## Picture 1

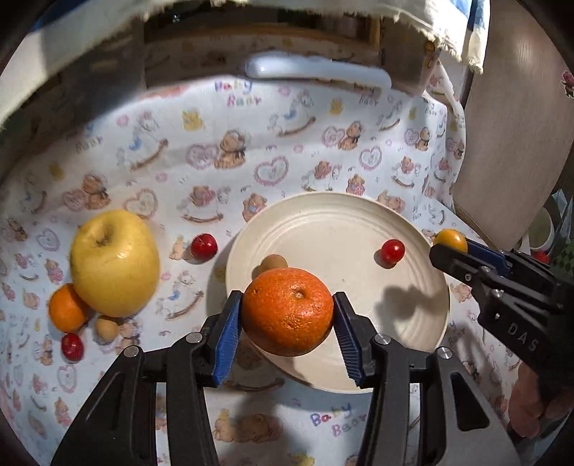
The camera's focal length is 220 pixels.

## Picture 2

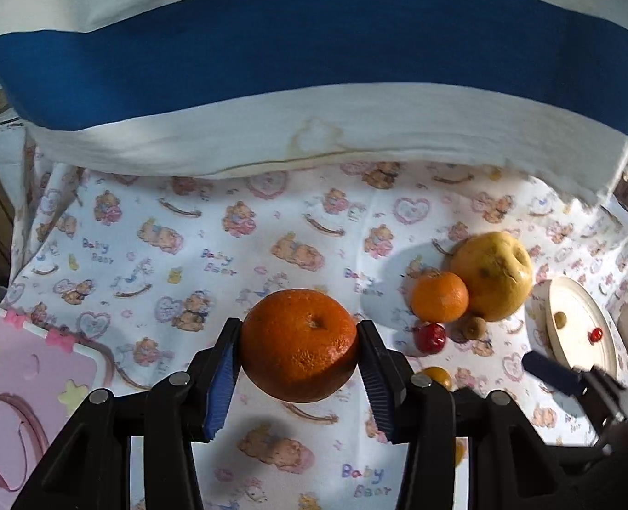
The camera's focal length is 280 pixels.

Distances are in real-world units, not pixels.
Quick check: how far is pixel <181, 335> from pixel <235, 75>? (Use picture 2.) 0.179 meters or so.
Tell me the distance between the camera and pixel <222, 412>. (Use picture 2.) Maybe 0.076 meters.
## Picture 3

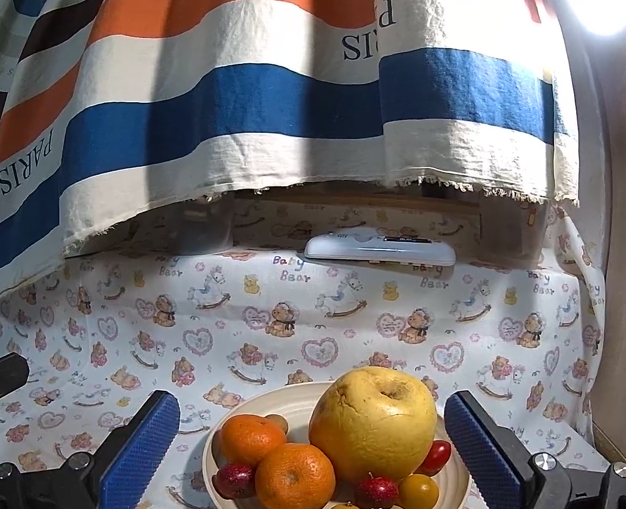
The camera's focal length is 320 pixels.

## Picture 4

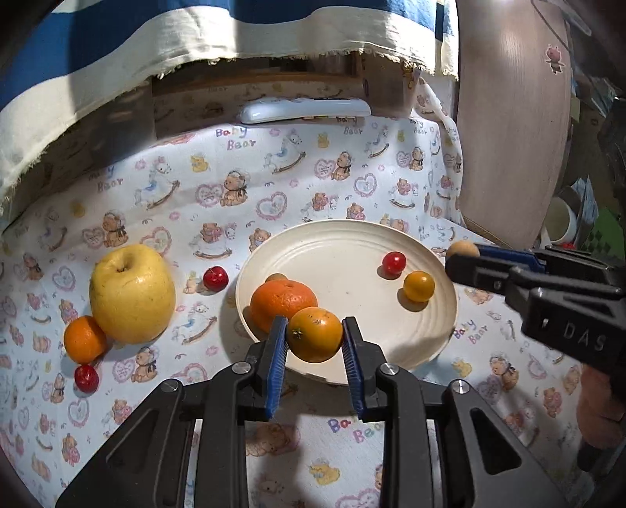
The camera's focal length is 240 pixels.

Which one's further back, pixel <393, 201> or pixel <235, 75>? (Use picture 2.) I think pixel <393, 201>.
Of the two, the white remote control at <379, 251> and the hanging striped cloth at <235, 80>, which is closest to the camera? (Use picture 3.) The hanging striped cloth sits closer.
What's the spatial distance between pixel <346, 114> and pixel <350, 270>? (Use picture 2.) Straight line: 0.157 meters.
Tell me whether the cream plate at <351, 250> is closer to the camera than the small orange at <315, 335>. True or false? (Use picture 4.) False.
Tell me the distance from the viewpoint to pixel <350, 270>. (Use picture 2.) 0.260 meters or so.
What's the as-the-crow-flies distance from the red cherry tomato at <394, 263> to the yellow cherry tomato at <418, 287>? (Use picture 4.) About 0.040 meters, straight-line.
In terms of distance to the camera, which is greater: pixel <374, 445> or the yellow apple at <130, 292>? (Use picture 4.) The farther one is the yellow apple at <130, 292>.
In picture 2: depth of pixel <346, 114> Somewhere near 0.129 meters.
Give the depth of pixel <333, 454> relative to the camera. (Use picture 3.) Maybe 0.170 meters.
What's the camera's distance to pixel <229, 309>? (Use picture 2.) 0.213 meters.
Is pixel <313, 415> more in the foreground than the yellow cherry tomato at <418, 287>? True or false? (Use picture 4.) True.
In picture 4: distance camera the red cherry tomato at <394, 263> The camera is 0.228 meters from the red cherry tomato at <394, 263>.
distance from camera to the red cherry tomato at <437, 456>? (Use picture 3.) It's about 0.186 meters away.
